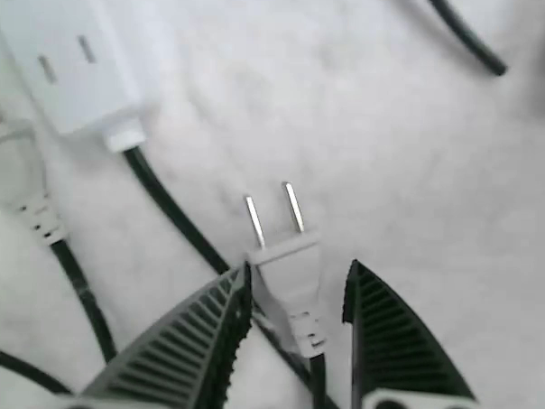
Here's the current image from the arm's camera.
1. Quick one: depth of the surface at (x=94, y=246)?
About 12.8cm.
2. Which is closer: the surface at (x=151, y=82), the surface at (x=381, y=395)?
Should be the surface at (x=381, y=395).
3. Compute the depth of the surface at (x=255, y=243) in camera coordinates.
12.6cm.
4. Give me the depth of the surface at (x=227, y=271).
Estimated at 12.7cm.
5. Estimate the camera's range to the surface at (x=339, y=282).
It's roughly 12.9cm from the lens.
